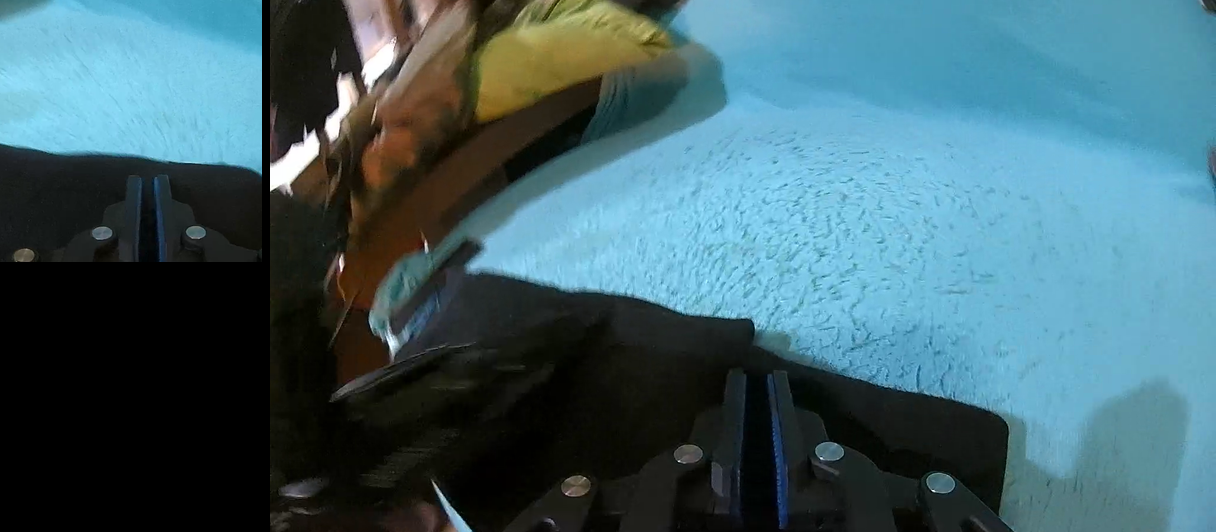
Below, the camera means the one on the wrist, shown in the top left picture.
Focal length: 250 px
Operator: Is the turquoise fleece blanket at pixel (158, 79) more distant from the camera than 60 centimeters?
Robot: no
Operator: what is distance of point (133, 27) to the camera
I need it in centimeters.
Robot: 44.9 centimeters
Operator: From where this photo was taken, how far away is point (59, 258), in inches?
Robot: 2.8 inches
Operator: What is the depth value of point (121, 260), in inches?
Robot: 2.8 inches
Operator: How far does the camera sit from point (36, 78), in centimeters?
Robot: 25.1 centimeters
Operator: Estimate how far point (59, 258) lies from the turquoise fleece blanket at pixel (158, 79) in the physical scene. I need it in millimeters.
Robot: 263 millimeters
